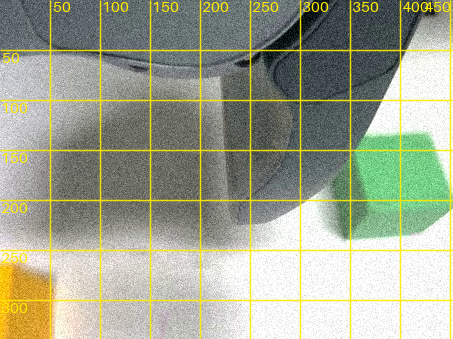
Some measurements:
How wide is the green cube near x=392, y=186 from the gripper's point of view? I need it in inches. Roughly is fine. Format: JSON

{"estimate_in": 2}

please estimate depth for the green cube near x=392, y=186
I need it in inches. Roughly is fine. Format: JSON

{"estimate_in": 6}

